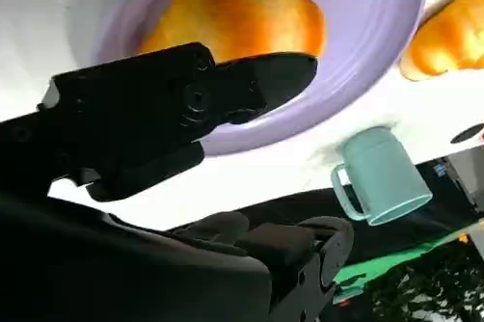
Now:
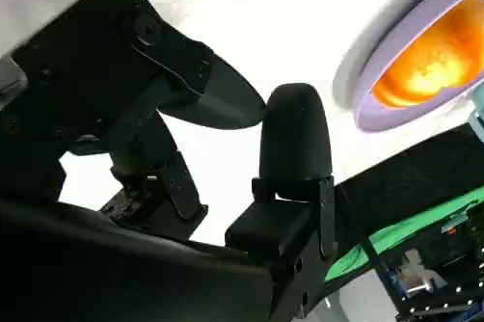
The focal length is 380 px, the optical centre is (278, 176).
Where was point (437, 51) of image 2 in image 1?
[196, 27]
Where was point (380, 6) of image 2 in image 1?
out of view
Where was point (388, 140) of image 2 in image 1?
[236, 182]
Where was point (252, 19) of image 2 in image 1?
out of view
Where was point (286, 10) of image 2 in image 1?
out of view
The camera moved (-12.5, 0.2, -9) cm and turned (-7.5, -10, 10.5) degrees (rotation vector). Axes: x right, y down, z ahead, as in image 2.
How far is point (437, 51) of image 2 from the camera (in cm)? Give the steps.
In image 1: (196, 27)
Lens distortion: small
With the camera's turn undone = (196, 27) rotated by (7.5, 10, -10.5) degrees = (230, -16)
Shift in x = 230 - 437 = -207 px
Pixels from centre = 230 - 278 = -48 px
Depth = (focal length · move right - pixels from centre · move ahead) / shift = (380 · (-12.5) - (-48) · (-9)) / (-207) = (-4750 - 432) / (-207) = -5182 / (-207) = 25.0 cm
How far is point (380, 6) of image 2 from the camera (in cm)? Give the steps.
In image 1: out of view, so can't triangulate
Depth ≈ 23.3 cm
